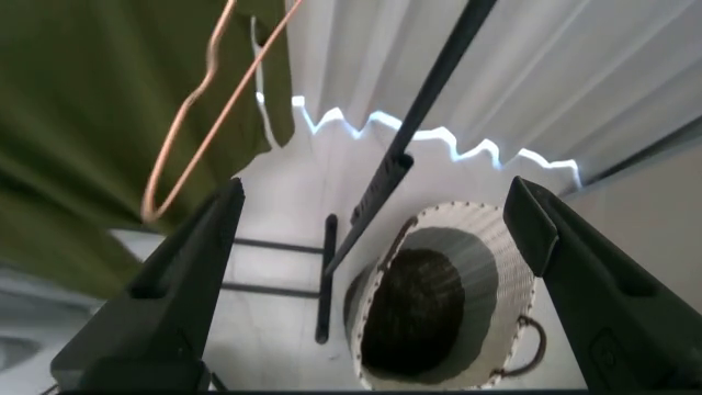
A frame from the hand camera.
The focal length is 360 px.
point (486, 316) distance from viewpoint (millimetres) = 885
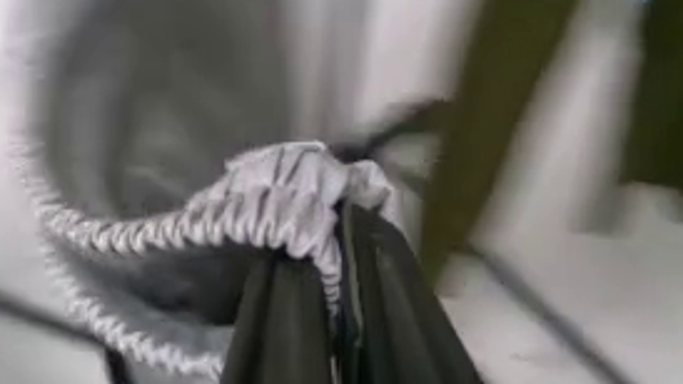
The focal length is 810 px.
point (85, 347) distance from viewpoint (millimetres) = 1023
